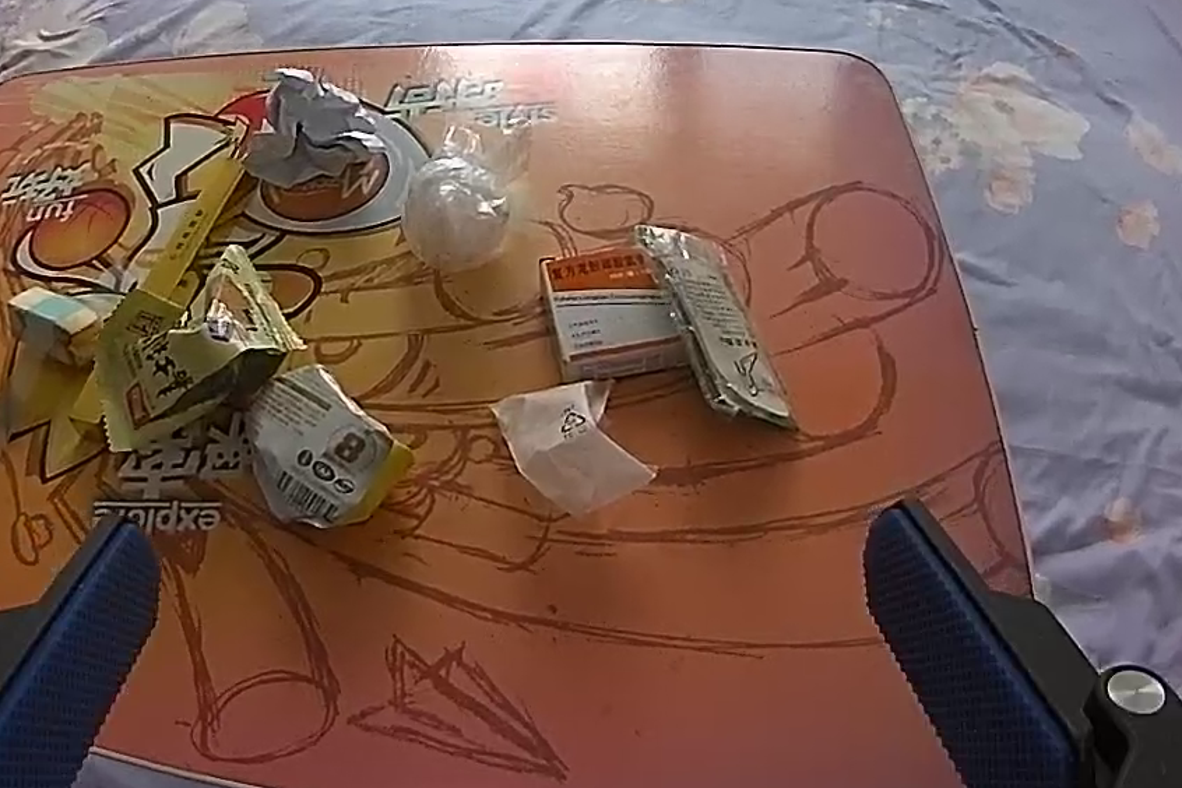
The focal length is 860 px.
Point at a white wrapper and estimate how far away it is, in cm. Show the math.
Position in the image: (570, 444)
Endpoints: (521, 473), (601, 426)
Size in the image = √((601 - 521)² + (473 - 426)²) = 93 px
Physical size ≈ 3.1 cm
Distance = focal length × physical size / size in the image = 860 × 3.1 / 93 = 28.7 cm
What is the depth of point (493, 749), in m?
0.23
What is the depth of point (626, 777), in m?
0.23
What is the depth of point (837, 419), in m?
0.30
